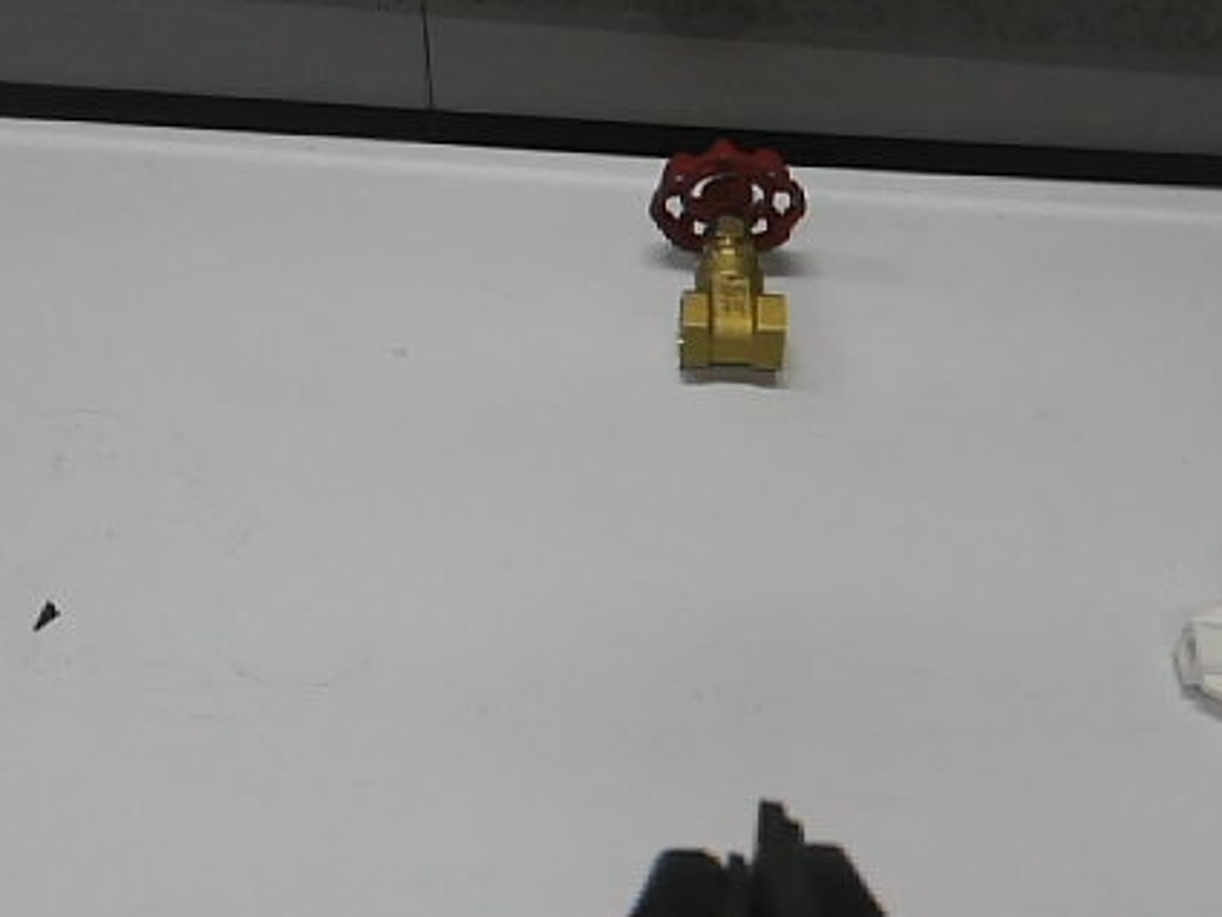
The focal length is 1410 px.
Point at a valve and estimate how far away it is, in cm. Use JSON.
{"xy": [727, 206], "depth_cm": 48.2}
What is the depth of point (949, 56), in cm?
52.4
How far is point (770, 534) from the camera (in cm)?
42.7
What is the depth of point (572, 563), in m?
0.41
